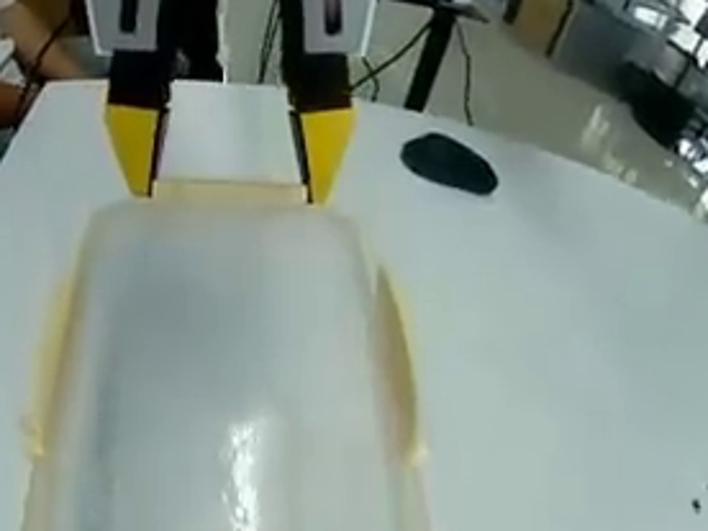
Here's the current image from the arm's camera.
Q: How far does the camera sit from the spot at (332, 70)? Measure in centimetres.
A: 20.1 cm.
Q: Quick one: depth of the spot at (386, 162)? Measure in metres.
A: 0.548 m from the camera.
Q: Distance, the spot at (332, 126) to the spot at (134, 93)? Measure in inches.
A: Roughly 3.0 in in a straight line.
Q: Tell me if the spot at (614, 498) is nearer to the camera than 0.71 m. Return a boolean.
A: True
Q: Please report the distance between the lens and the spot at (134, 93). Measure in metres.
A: It's about 0.190 m away.
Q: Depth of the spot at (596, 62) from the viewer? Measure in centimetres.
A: I'd say 426.6 cm.
